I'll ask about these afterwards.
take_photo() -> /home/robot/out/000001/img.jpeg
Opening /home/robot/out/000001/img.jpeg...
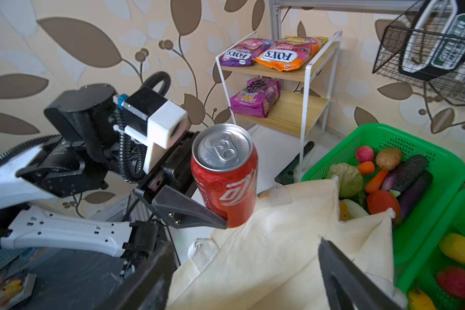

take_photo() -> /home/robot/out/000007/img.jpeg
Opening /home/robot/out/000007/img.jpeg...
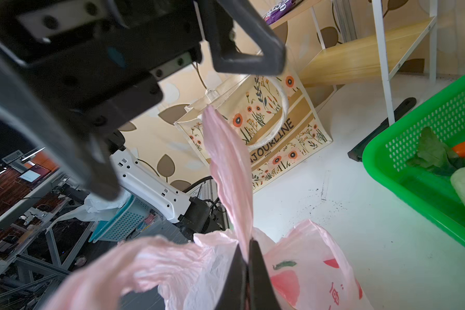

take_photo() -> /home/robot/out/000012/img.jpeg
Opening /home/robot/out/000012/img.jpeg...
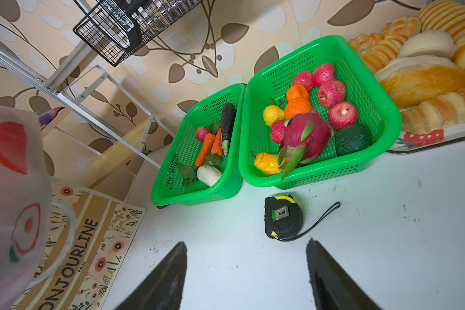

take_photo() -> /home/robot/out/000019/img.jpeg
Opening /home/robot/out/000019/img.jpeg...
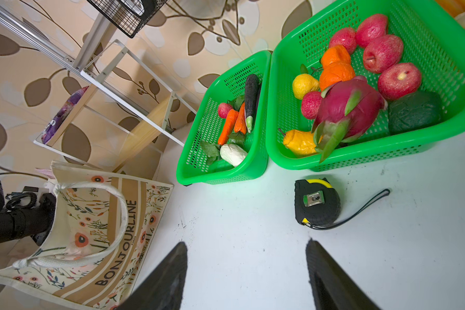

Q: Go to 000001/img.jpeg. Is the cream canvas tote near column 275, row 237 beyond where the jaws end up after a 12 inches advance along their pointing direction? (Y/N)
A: N
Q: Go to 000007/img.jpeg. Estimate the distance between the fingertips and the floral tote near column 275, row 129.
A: 13.8 inches
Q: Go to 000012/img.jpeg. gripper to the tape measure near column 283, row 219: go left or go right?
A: Right
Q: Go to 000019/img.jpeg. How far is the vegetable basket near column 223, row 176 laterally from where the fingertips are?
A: 1.7 inches left
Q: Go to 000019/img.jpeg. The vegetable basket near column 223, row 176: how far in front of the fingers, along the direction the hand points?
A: 8.9 inches
